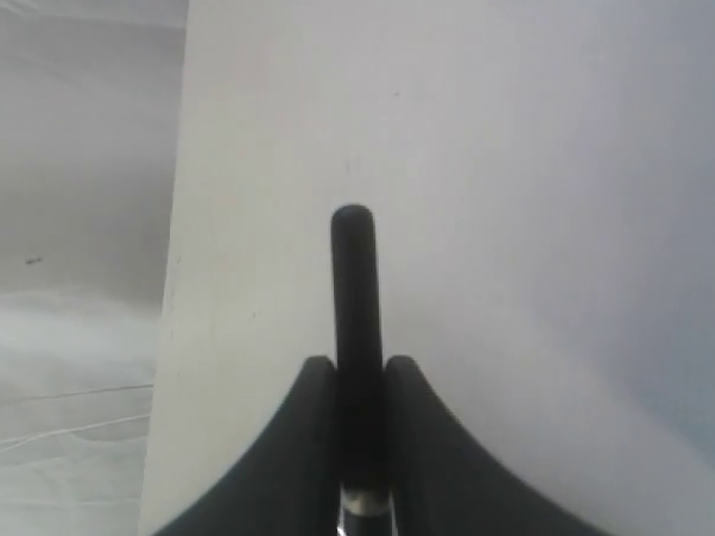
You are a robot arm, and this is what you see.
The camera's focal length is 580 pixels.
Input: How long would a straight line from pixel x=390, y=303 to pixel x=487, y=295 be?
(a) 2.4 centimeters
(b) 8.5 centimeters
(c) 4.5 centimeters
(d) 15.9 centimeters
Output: c
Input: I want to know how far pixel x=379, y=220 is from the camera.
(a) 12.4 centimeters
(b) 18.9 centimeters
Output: b
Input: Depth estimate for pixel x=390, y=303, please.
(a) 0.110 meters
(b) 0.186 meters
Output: b
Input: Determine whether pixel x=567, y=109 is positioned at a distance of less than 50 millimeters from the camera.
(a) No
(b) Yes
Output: a
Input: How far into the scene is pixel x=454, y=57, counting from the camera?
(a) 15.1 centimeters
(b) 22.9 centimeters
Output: a
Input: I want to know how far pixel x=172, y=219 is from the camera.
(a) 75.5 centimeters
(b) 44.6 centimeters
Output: b
